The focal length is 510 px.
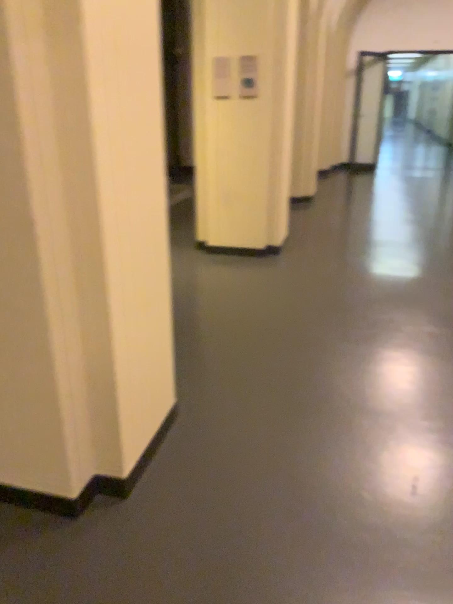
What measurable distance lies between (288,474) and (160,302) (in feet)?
2.81

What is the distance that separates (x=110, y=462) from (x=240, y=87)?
11.3ft

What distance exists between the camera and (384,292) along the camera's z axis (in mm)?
3926

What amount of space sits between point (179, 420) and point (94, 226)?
1.11m

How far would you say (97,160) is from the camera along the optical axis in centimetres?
153

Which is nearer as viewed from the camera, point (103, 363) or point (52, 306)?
point (52, 306)

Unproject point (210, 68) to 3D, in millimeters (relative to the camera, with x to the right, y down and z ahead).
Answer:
(-130, -1904, 4277)

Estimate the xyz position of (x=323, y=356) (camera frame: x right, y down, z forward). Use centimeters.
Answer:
(57, 35, 296)

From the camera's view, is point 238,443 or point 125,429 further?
point 238,443

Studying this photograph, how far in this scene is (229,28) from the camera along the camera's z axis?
420cm

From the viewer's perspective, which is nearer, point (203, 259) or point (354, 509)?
point (354, 509)

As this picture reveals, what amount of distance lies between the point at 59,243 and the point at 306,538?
127 cm

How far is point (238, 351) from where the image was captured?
3.02m

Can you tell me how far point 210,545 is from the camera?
1.71 m

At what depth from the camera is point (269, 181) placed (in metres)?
4.56

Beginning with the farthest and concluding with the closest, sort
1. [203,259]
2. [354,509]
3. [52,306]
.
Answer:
[203,259], [354,509], [52,306]

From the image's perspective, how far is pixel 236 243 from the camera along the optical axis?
15.6 ft

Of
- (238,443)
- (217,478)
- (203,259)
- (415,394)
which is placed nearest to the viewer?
(217,478)

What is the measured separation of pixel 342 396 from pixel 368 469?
1.77ft

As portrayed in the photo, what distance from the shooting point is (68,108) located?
1.44 meters

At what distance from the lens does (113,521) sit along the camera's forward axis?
1.80 m

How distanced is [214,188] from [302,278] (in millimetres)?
1167

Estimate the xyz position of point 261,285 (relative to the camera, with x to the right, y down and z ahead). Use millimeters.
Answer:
(290, -79, 4062)
